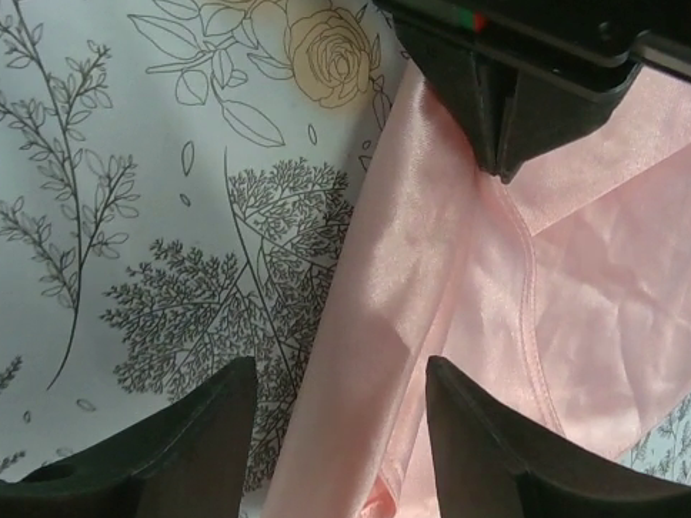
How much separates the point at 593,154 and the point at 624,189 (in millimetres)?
44

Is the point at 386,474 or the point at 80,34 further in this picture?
the point at 386,474

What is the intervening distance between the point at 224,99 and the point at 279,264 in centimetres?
5.0

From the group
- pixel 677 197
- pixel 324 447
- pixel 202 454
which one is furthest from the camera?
pixel 677 197

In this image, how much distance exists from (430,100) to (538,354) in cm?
13.1

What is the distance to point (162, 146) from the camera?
0.15m

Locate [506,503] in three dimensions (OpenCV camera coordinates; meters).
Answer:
(0.021, 0.032, 0.072)

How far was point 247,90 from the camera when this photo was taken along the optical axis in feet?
0.51

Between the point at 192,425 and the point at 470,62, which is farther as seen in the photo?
the point at 470,62

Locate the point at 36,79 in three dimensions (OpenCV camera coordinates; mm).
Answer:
(-72, -42, 132)

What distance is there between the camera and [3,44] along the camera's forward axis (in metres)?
0.13

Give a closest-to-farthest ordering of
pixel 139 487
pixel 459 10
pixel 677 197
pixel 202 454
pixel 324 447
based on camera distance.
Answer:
1. pixel 139 487
2. pixel 202 454
3. pixel 459 10
4. pixel 324 447
5. pixel 677 197

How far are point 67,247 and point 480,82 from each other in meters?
0.11

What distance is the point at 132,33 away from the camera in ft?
0.46

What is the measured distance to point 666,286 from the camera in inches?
10.91

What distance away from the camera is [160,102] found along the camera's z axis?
0.15 meters

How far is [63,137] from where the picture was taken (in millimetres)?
137

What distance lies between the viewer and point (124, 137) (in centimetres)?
14.4

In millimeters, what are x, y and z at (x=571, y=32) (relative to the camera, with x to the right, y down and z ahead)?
(41, -41, 103)

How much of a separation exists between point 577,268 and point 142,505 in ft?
0.71

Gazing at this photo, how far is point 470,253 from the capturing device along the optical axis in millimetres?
204

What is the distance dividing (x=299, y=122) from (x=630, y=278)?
0.598ft
